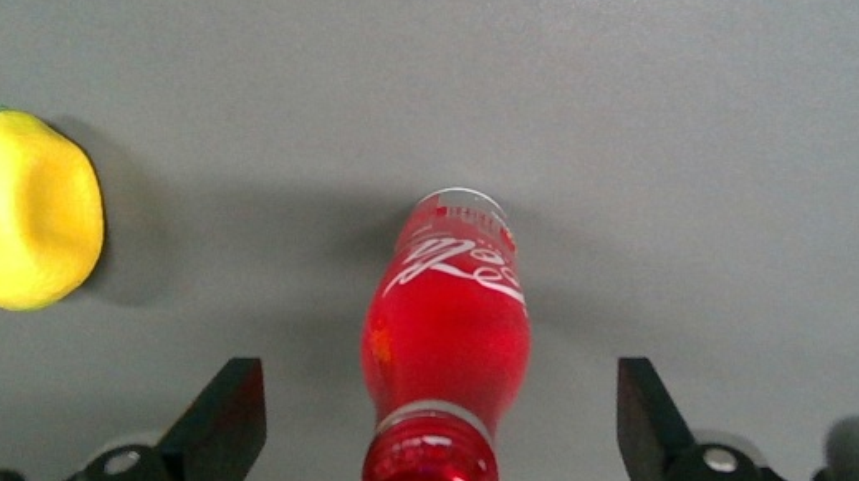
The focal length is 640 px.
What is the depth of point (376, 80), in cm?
28.5
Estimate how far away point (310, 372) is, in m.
0.306
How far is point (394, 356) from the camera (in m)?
0.159
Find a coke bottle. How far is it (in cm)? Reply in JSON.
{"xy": [441, 394], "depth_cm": 14.1}
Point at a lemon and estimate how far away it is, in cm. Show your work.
Position in the image: (14, 209)
Opposite edges: (20, 111), (20, 309)
Apparent size = 309 - 111 = 198 px
Physical size: about 8.2 cm
Distance from the camera = focal length * physical size / apparent size = 640 * 8.2 / 198 = 26.5 cm
